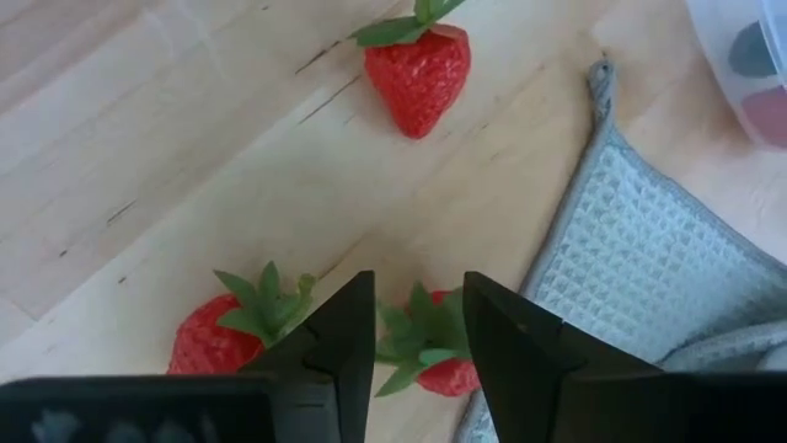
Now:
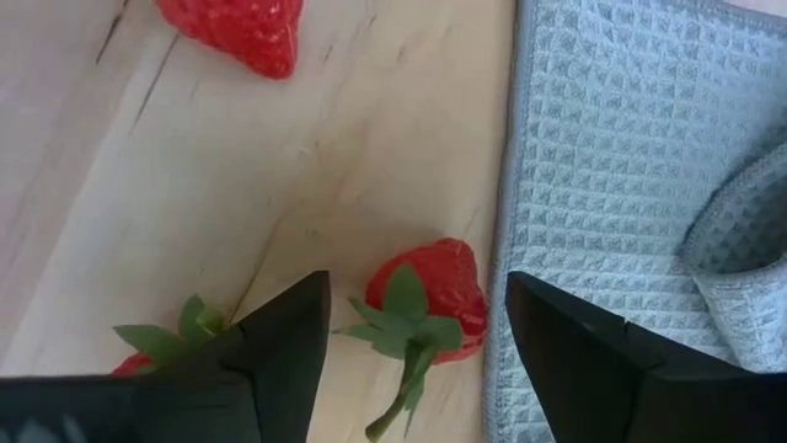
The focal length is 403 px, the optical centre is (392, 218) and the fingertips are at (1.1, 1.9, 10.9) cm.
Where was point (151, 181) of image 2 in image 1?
[288, 170]
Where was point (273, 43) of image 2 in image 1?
[429, 117]
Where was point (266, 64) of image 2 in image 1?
[415, 126]
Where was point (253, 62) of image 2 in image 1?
[406, 121]
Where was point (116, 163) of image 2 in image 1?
[270, 146]
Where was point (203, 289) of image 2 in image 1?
[286, 266]
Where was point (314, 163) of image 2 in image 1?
[407, 206]
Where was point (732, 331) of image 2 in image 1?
out of view
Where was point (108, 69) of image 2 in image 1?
[299, 81]
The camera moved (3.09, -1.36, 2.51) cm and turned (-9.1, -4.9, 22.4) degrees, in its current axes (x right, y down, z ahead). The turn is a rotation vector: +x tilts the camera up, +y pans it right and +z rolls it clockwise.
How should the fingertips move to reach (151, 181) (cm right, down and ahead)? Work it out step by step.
In image 1: (288, 170)
Lens distortion: small
With the camera's turn undone = (288, 170) rotated by (9.1, 4.9, -22.4) degrees = (298, 144)
Parallax in x = 298 - 151 = 147 px
Pixels from centre = 298 - 392 = -94 px
Depth = (focal length * move right - pixels from centre * move ahead) / parallax = (403 * 3.09 - (-94) * 2.51) / 147 = (1245.27 - (-235.94)) / 147 = 1481.21 / 147 = 10.1 cm
Right of the camera = (x - centre x) * depth / focal length = (151 - 392) * 10.1 / 403 = -6.0 cm
Down from the camera = (y - centre y) * depth / focal length = (181 - 218) * 10.1 / 403 = -0.9 cm
From the fingertips = (right, down, depth) - fingertips = (-6.0, -0.9, 10.1) - (1.1, 1.9, 10.9) = (-7.1, -2.8, -0.8) cm
Between the fingers? no
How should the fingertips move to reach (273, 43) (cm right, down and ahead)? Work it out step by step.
In image 1: (429, 117)
Lens distortion: small
With the camera's turn undone = (429, 117) rotated by (9.1, 4.9, -22.4) degrees = (409, 32)
Parallax in x = 409 - 273 = 136 px
Pixels from centre = 409 - 392 = 17 px
Depth = (focal length * move right - pixels from centre * move ahead) / parallax = (403 * 3.09 - 17 * 2.51) / 136 = (1245.27 - 42.67) / 136 = 1202.6 / 136 = 8.8 cm
Right of the camera = (x - centre x) * depth / focal length = (273 - 392) * 8.8 / 403 = -2.6 cm
Down from the camera = (y - centre y) * depth / focal length = (43 - 218) * 8.8 / 403 = -3.8 cm
From the fingertips = (right, down, depth) - fingertips = (-2.6, -3.8, 8.8) - (1.1, 1.9, 10.9) = (-3.7, -5.7, -2.1) cm
Between the fingers? no
